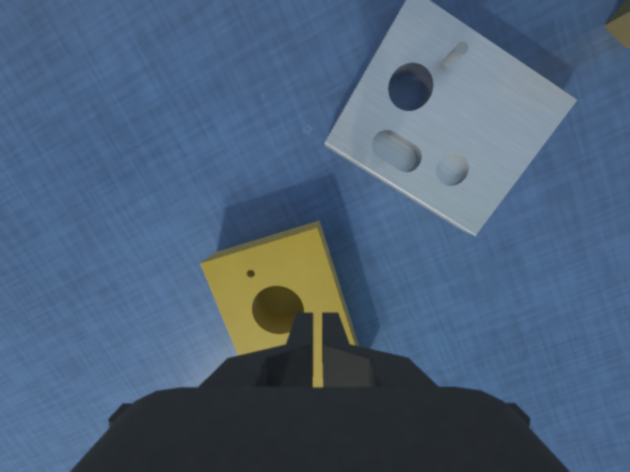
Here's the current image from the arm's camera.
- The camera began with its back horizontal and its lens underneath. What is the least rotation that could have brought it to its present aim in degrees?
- 12°
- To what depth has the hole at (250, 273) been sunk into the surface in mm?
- 4 millimeters
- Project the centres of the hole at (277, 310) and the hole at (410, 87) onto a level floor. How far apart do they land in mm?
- 164 millimeters
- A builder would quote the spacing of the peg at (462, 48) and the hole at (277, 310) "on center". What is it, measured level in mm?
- 187 millimeters
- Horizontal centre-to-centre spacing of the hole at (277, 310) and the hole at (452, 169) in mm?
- 146 millimeters
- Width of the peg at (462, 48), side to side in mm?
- 6 millimeters
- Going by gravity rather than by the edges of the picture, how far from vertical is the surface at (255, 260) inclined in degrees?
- 90°
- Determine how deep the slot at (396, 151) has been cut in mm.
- 12 millimeters
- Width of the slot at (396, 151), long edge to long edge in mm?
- 18 millimeters
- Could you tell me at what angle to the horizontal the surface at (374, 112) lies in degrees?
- 0°
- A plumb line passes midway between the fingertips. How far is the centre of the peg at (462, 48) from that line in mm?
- 155 millimeters
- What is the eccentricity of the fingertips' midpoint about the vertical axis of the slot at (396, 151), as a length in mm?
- 98 millimeters
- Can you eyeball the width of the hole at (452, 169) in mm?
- 20 millimeters
